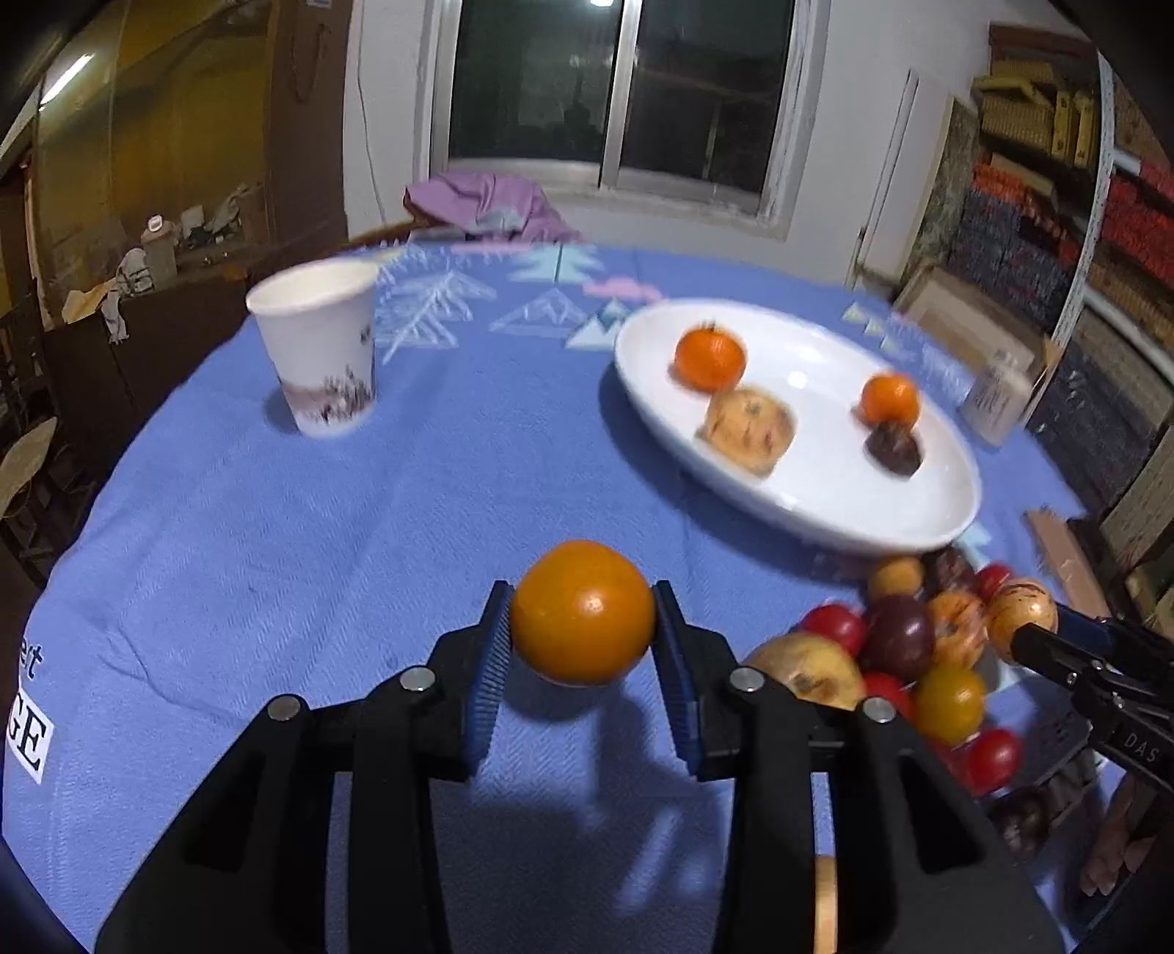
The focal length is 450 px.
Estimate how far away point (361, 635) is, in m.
0.14
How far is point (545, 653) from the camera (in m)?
0.10
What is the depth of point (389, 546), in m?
0.18
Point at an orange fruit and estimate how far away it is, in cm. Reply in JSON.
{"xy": [581, 611], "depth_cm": 10.0}
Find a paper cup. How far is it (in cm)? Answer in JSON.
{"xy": [323, 349], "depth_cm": 18.8}
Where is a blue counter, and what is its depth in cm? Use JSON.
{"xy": [367, 514], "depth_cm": 18.7}
